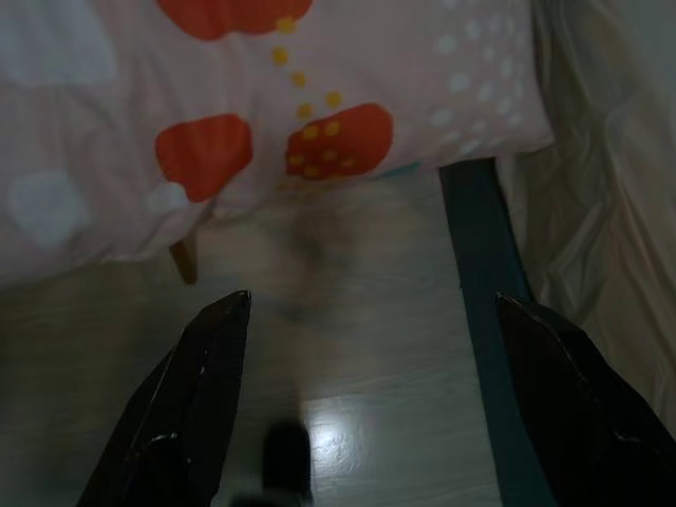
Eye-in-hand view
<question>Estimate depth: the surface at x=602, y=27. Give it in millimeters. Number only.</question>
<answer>342</answer>
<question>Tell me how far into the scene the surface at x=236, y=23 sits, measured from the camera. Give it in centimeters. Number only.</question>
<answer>23.4</answer>
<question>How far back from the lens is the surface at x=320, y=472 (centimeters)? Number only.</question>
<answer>66.5</answer>
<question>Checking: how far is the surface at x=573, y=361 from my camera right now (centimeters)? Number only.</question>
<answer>7.8</answer>
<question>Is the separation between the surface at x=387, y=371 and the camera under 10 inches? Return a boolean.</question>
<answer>false</answer>
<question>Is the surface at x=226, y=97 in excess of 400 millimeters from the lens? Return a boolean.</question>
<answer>false</answer>
